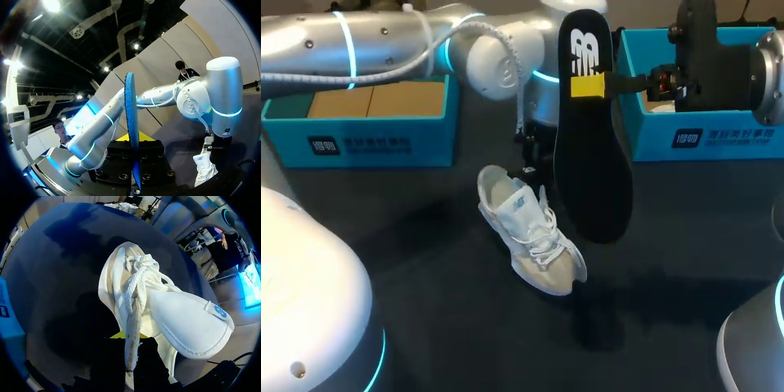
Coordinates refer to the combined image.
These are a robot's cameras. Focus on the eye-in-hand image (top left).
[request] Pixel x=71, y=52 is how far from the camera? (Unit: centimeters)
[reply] 273.9
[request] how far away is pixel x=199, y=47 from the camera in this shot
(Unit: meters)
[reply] 1.348
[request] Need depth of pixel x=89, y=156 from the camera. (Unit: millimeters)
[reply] 271
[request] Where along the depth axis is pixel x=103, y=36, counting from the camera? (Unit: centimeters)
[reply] 319.6
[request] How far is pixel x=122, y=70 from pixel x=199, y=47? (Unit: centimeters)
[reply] 196.2
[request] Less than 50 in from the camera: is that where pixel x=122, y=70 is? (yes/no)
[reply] No
